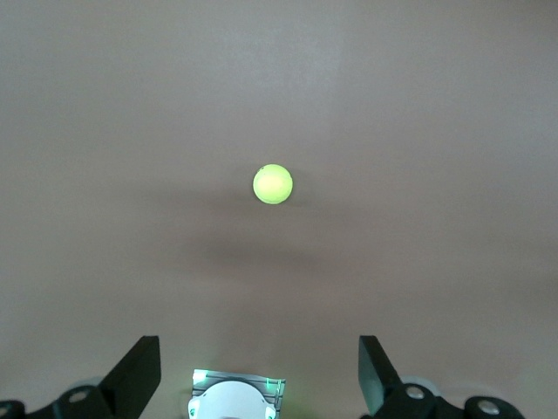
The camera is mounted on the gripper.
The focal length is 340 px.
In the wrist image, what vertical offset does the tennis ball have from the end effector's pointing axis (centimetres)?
up 8.3 cm
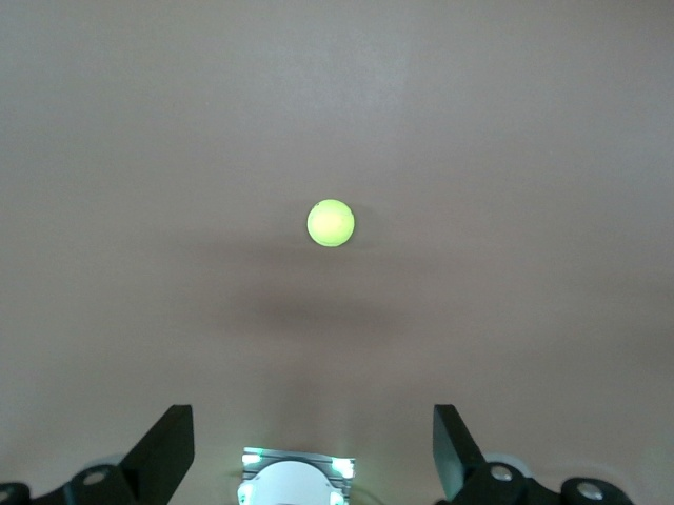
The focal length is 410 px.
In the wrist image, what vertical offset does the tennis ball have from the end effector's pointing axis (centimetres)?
up 7.6 cm
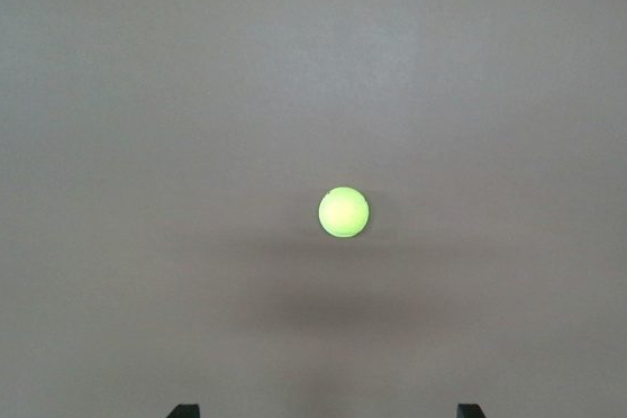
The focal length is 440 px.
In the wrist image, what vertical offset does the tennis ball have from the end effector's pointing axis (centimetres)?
up 7.6 cm
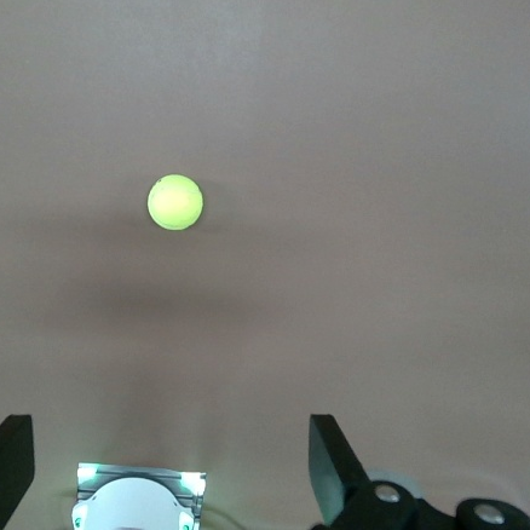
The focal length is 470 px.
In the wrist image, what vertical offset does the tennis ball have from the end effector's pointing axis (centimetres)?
up 8.0 cm
